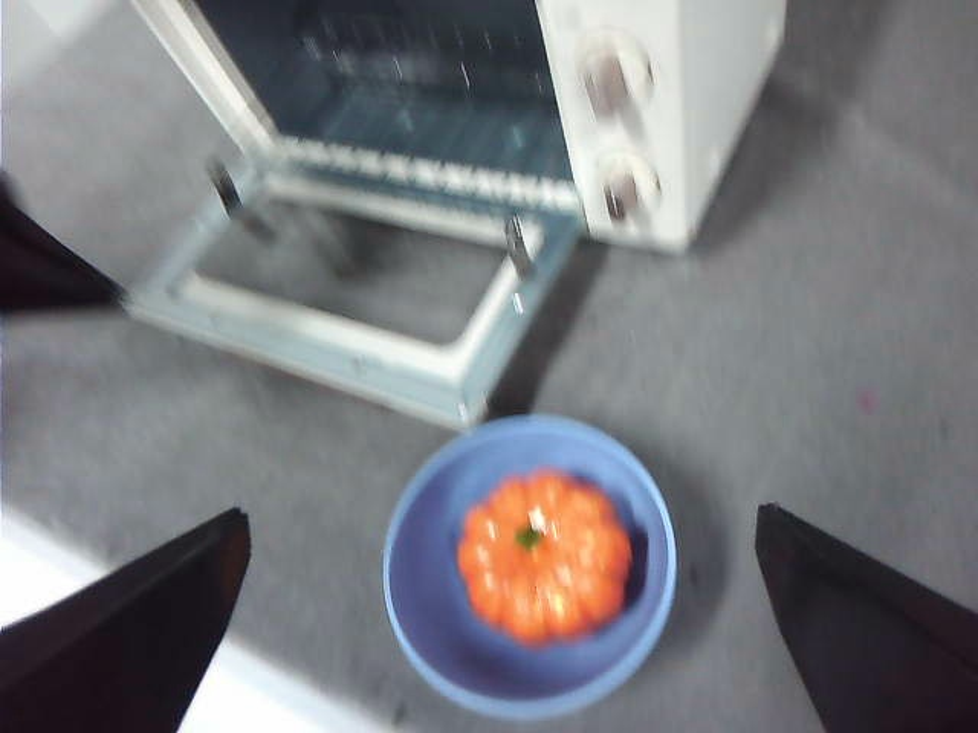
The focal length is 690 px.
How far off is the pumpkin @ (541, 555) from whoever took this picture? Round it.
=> 31 cm
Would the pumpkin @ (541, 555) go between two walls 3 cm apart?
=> No
